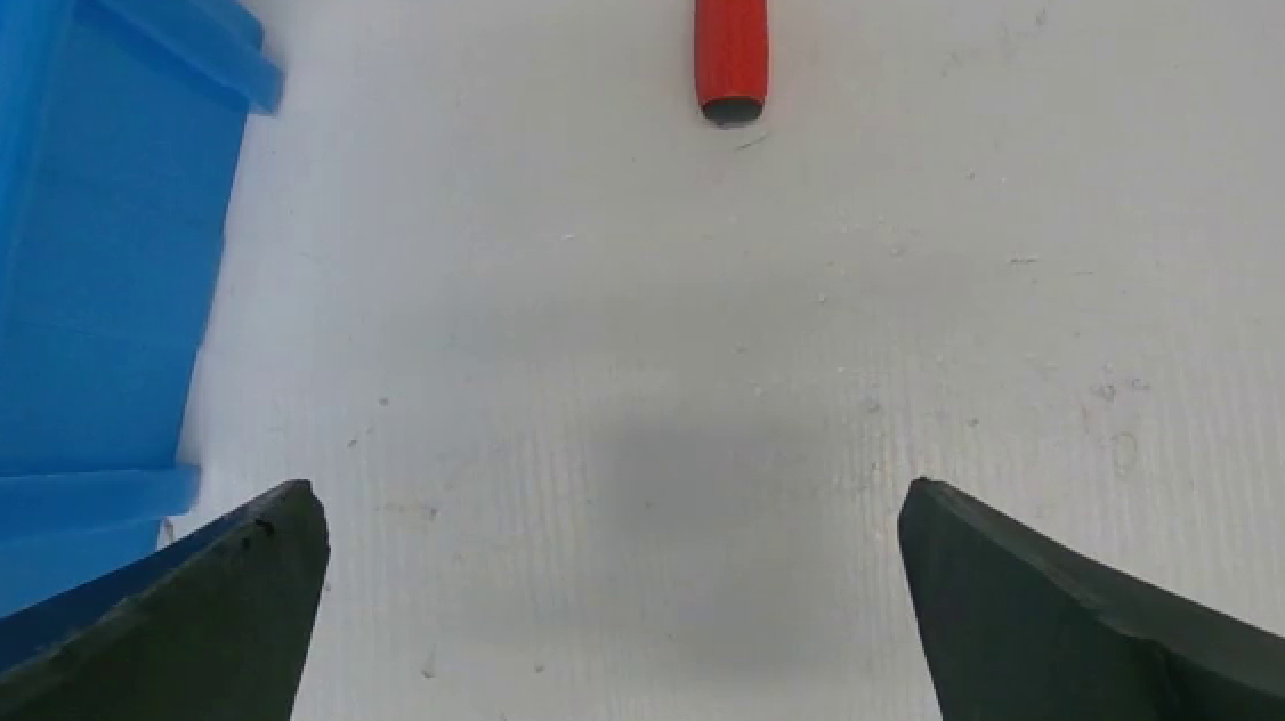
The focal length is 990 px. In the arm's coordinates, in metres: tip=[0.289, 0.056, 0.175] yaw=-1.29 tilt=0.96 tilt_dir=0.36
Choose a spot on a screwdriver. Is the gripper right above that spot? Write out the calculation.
Screwdriver: at (729, 17)
Where the gripper would land: (679, 474)
Offset right in the image ~ 0.016 m
Offset up in the image ~ 0.136 m
Image right, in the arm's axes = (cos(yaw), sin(yaw)) = (cos(-1.29), sin(-1.29)) = (0.277, -0.961)
Image up, in the arm's axes = (-sin(yaw), cos(yaw)) = (0.961, 0.277)
Move = offset right * image right + offset up * image up = 0.016 * (0.277, -0.961) + 0.136 * (0.961, 0.277) = (0.135, 0.022) m
New position = tip + move = (0.289, 0.056) + (0.135, 0.022) = (0.424, 0.078) m
Distance to move = sqrt(0.135**2 + 0.022**2) = 0.137 m
Lined up (within 0.02 m)? 0.137 >= 0.02, so no
